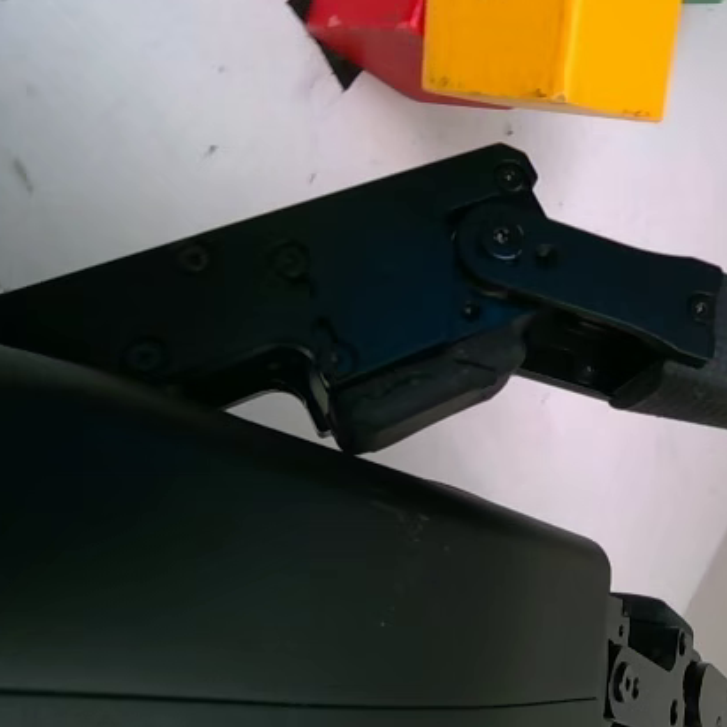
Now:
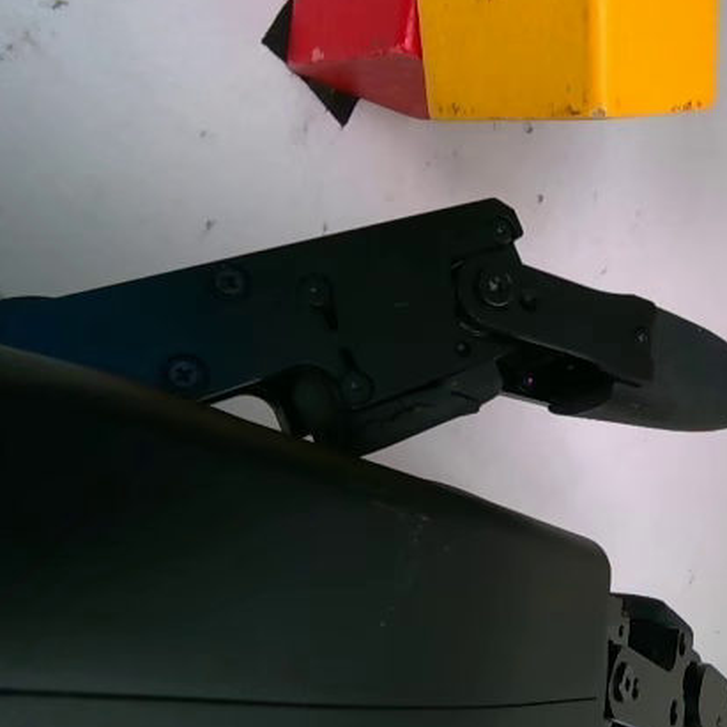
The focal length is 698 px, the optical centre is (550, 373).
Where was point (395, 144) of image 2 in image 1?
[388, 116]
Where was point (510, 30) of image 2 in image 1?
[499, 22]
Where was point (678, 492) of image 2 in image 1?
[604, 501]
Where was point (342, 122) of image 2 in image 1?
[344, 87]
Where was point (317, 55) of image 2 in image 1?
[334, 22]
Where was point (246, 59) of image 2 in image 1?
[268, 14]
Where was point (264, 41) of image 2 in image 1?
[288, 2]
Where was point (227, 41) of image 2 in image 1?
out of view
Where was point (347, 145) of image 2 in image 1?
[345, 108]
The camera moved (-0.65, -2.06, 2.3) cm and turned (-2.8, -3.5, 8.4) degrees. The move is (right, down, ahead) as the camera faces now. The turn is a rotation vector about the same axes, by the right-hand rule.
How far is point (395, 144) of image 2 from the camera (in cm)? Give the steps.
Match in image 1: (388, 116)
Lens distortion: small
With the camera's turn undone = (388, 116) rotated by (2.8, 3.5, -8.4) degrees = (391, 104)
Parallax in y = 104 − 144 = -40 px
Pixels from centre = 104 − 373 = -269 px
Depth = (focal length × move down − pixels from centre × move ahead) ÷ parallax = (698 × (-2.06) − (-269) × 2.3) ÷ (-40) = (-1437.88 − (-618.7)) ÷ (-40) = -819.18 ÷ (-40) = 20.5 cm
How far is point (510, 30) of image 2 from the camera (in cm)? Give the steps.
Match in image 1: (499, 22)
Lens distortion: small
With the camera's turn undone = (499, 22) rotated by (2.8, 3.5, -8.4) degrees = (487, -11)
Parallax in y = -11 − 30 = -41 px
Pixels from centre = -11 − 373 = -384 px
Depth = (focal length × move down − pixels from centre × move ahead) ÷ parallax = (698 × (-2.06) − (-384) × 2.3) ÷ (-41) = (-1437.88 − (-883.2)) ÷ (-41) = -554.68 ÷ (-41) = 13.5 cm
